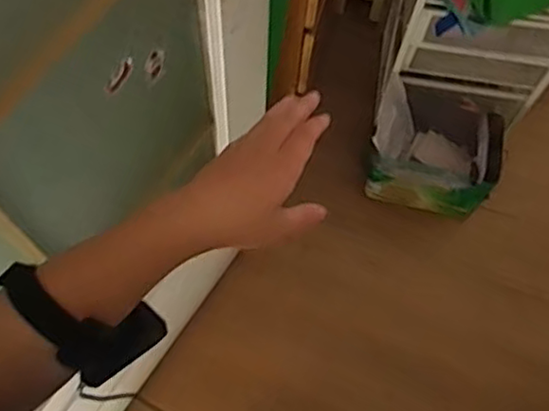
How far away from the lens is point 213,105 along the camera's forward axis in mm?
898

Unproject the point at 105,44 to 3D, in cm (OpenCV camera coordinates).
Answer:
(-19.1, -18.3, 73.6)

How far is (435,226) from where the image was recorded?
5.411 ft

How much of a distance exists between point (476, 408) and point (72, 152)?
1143 mm

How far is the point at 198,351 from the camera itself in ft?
5.022

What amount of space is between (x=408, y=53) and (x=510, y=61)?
0.733ft

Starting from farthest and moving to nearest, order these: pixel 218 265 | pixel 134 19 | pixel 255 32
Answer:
pixel 218 265 → pixel 255 32 → pixel 134 19

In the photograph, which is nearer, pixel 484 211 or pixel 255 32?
pixel 255 32

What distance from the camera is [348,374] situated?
158.1 cm

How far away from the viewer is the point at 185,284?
1.308 metres

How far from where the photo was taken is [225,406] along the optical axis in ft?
5.004

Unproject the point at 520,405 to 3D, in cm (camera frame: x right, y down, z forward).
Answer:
(55.8, 45.6, 147.1)

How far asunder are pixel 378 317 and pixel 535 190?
20.40 inches

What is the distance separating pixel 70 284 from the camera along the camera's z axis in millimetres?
437

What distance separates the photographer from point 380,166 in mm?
1506

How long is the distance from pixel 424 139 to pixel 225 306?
645 millimetres

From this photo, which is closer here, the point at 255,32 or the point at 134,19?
the point at 134,19

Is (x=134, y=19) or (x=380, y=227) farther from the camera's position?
(x=380, y=227)

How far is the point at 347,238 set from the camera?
164.4 cm

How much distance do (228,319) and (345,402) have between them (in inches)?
13.66

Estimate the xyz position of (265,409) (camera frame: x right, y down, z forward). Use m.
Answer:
(-0.022, 0.486, 1.545)

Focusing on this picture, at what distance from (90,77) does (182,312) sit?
78.0 cm

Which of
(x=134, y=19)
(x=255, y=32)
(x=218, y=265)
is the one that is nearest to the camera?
(x=134, y=19)
